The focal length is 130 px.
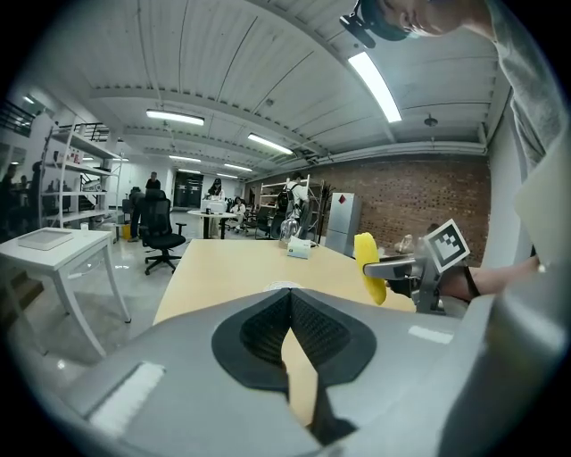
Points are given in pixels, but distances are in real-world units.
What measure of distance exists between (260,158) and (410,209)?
181.46 inches

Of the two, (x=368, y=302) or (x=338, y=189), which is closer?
(x=368, y=302)

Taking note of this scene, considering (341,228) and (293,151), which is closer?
(341,228)

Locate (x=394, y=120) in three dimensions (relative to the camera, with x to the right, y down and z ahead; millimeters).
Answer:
(1507, -1473, 1287)

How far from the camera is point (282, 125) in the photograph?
2.632 metres

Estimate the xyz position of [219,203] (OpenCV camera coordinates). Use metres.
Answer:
(-1.314, -0.404, 2.411)

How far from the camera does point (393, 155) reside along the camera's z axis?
229.0cm

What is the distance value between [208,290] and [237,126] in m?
3.666

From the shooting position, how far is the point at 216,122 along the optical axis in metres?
2.547

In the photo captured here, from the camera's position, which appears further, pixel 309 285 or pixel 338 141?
pixel 338 141

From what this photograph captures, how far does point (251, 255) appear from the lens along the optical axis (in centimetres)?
73.3

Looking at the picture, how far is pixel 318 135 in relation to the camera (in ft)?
9.344

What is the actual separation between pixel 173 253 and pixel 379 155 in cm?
455.5

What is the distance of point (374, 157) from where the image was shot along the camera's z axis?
2641 millimetres

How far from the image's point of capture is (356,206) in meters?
2.681

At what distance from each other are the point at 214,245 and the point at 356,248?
2.656ft

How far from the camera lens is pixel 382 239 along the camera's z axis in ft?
8.357

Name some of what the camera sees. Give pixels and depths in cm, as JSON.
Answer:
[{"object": "corn cob", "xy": [365, 247], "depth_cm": 25.7}]
